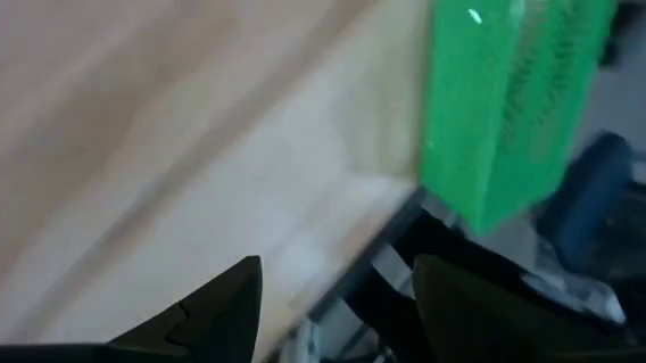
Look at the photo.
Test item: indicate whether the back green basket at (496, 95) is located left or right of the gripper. Right, no doubt.
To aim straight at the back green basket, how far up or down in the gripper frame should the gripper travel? The back green basket is 4.5 cm up.
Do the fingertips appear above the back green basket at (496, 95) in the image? No.
